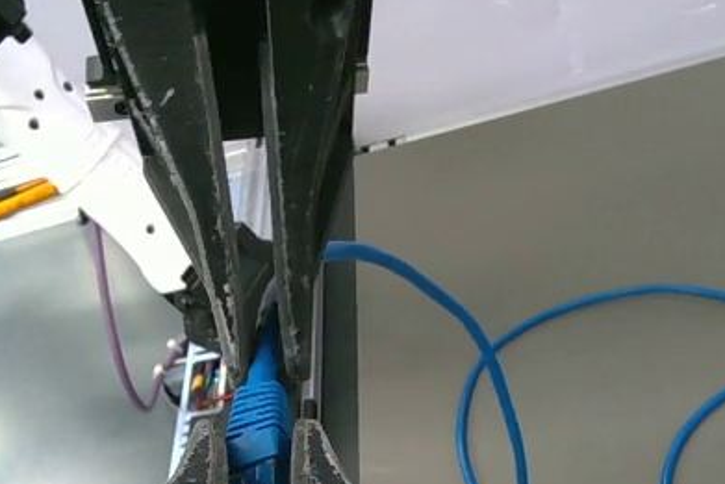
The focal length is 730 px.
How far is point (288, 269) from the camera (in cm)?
16.3
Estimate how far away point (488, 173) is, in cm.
68.5
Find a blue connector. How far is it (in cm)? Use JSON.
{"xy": [258, 421], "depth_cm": 14.1}
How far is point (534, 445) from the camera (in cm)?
52.3
